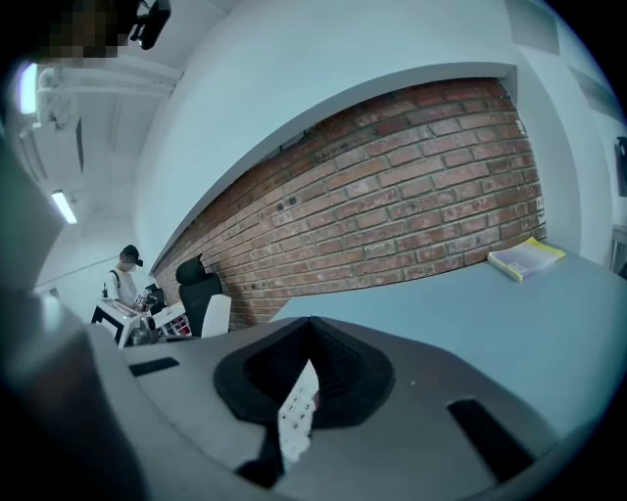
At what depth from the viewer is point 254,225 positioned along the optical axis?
73.4 cm

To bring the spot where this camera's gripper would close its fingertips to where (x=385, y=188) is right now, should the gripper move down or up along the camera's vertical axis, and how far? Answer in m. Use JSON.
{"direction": "up", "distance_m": 0.259}

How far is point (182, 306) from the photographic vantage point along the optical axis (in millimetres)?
1232

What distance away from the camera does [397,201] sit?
0.457 meters

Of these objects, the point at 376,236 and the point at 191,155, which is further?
the point at 191,155

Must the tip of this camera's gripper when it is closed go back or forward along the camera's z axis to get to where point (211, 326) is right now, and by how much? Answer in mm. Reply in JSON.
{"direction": "forward", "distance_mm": 59}

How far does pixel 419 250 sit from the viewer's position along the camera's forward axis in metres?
0.464

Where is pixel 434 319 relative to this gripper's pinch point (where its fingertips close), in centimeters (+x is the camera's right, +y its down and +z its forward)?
(31.8, 13.1, 18.7)

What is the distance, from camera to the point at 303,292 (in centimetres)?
71.2

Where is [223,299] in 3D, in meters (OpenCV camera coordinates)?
(-0.127, 0.075, 0.186)

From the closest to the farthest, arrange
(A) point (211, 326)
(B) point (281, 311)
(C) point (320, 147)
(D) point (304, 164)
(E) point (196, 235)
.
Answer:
(A) point (211, 326), (C) point (320, 147), (D) point (304, 164), (B) point (281, 311), (E) point (196, 235)

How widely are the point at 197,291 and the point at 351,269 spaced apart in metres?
1.012

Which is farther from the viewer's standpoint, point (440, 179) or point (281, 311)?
point (281, 311)

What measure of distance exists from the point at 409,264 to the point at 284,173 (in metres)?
0.620

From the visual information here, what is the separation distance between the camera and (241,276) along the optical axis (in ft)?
2.904

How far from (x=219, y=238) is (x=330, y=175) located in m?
0.802

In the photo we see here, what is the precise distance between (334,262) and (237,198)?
24.18 inches

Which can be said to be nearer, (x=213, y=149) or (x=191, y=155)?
(x=213, y=149)

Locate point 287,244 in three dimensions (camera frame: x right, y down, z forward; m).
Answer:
(-0.118, -0.016, 0.678)

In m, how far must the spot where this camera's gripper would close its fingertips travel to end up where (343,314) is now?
0.424

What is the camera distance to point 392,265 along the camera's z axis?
20.31 inches

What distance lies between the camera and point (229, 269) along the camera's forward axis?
921 millimetres

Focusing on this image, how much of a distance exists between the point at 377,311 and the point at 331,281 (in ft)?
0.819

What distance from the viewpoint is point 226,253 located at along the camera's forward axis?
0.892 meters

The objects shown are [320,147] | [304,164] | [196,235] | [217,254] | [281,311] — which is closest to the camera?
[320,147]

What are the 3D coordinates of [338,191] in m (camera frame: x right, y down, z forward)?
(0.095, -0.211, 0.528)

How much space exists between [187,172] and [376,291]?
3.947 ft
